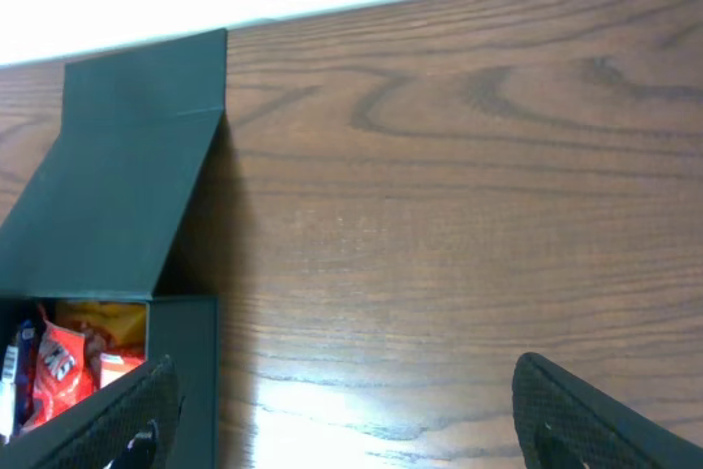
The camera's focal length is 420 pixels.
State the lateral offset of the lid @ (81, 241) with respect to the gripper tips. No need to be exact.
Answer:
Approximately 21 cm left.
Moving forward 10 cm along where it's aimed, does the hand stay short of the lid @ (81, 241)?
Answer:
yes
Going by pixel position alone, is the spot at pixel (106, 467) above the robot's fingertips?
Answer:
No.
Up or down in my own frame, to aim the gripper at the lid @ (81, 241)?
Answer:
Move the gripper down.
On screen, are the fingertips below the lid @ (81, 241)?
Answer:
Yes.
